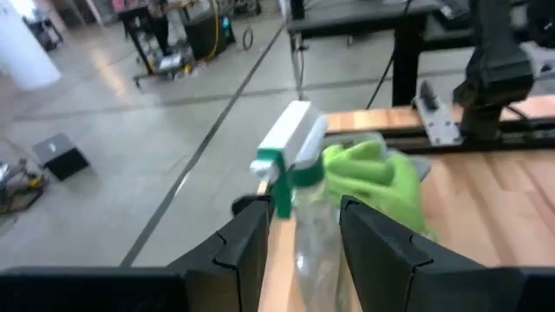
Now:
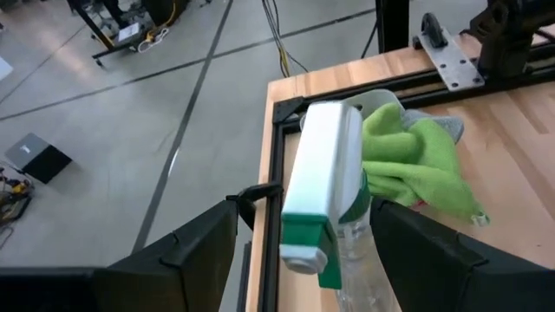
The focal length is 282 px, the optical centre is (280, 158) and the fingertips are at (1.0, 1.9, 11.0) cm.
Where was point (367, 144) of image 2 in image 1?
[346, 164]
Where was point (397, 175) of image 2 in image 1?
[365, 190]
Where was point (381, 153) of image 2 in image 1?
[357, 173]
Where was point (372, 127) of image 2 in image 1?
[354, 153]
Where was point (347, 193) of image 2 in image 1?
[304, 152]
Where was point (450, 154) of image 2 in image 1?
[410, 183]
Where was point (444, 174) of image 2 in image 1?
[403, 196]
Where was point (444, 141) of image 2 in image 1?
[409, 173]
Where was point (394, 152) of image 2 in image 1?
[368, 174]
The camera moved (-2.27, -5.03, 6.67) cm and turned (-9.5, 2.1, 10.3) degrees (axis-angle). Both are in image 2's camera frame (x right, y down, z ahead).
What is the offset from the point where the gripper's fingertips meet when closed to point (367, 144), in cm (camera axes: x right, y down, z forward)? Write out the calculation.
Same point in image 1: (346, 164)
Lens distortion: small
With the camera's turn undone = (346, 164) rotated by (9.5, -2.1, -10.3) degrees = (332, 106)
Parallax in y = 106 − 144 = -38 px
Pixels from centre = 106 − 158 = -52 px
Depth = (focal length × move down − pixels from centre × move ahead) ÷ parallax = (282 × (-5.03) − (-52) × 6.67) ÷ (-38) = (-1418.46 − (-346.84)) ÷ (-38) = -1071.62 ÷ (-38) = 28.2 cm
Right of the camera = (x − centre x) × depth ÷ focal length = (367 − 280) × 28.2 ÷ 282 = 8.7 cm
Down from the camera = (y − centre y) × depth ÷ focal length = (144 − 158) × 28.2 ÷ 282 = -1.4 cm
From the fingertips = (right, down, depth) − fingertips = (8.7, -1.4, 28.2) − (1.0, 1.9, 11.0) = (7.7, -3.3, 17.2) cm
Is that point where the fingertips would close? no
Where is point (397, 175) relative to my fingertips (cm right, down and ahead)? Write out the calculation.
Same point in image 1: (365, 190)
Lens distortion: small
With the camera's turn undone = (365, 190) rotated by (9.5, -2.1, -10.3) degrees = (354, 129)
Parallax in y = 129 − 175 = -46 px
Pixels from centre = 129 − 158 = -29 px
Depth = (focal length × move down − pixels from centre × move ahead) ÷ parallax = (282 × (-5.03) − (-29) × 6.67) ÷ (-46) = (-1418.46 − (-193.43)) ÷ (-46) = -1225.03 ÷ (-46) = 26.6 cm
Right of the camera = (x − centre x) × depth ÷ focal length = (397 − 280) × 26.6 ÷ 282 = 11.0 cm
Down from the camera = (y − centre y) × depth ÷ focal length = (175 − 158) × 26.6 ÷ 282 = 1.6 cm
From the fingertips = (right, down, depth) − fingertips = (11.0, 1.6, 26.6) − (1.0, 1.9, 11.0) = (10.0, -0.3, 15.6) cm
Is that point where the fingertips would close? no
